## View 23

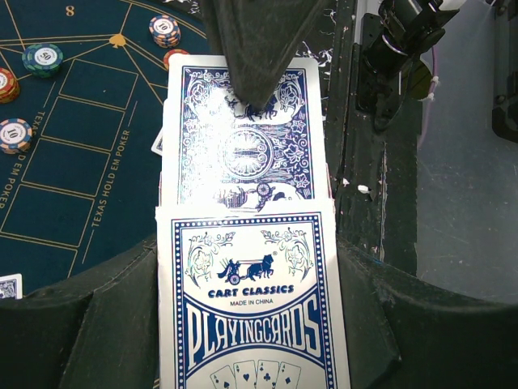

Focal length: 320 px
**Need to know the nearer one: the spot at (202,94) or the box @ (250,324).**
The box @ (250,324).

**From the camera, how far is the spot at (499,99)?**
21.3 inches.

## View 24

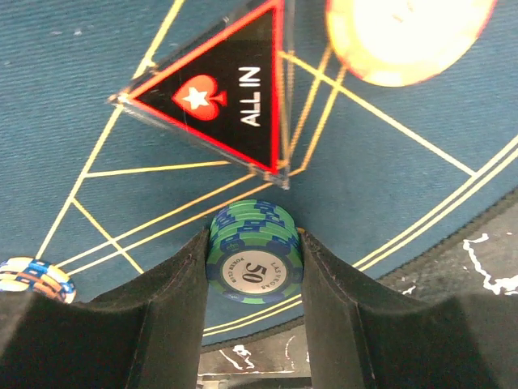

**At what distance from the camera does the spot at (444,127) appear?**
4.6 inches.

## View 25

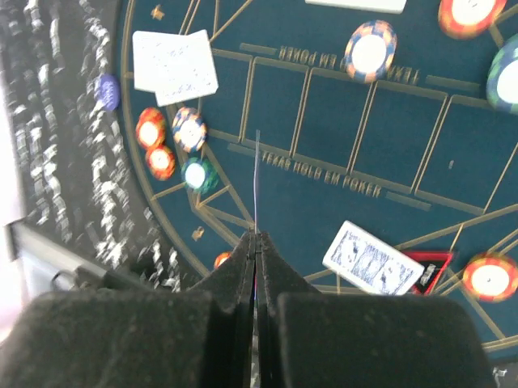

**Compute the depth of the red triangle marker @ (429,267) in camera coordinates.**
12.2 inches.

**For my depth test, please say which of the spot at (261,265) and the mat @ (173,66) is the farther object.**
The mat @ (173,66).

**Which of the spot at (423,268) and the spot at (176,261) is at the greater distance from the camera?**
The spot at (176,261).

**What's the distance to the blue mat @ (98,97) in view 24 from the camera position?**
4.4 inches.

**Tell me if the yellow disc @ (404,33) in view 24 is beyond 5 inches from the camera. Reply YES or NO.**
NO.

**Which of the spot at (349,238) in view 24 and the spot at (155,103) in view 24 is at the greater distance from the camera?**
The spot at (349,238) in view 24.

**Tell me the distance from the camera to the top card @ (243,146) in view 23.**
4.9 inches.

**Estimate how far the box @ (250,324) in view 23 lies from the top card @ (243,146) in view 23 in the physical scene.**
2.6 inches.

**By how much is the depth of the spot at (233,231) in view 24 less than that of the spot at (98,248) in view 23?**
9.9 inches.

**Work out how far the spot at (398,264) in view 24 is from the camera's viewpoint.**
6.2 inches.

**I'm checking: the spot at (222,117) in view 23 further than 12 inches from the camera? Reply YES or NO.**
NO.

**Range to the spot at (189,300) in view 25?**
1.3 inches.

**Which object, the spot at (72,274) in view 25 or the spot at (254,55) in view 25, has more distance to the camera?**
The spot at (72,274) in view 25.

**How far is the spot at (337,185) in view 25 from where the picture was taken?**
13.1 inches.

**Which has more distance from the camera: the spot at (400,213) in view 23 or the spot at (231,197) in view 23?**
The spot at (400,213) in view 23.

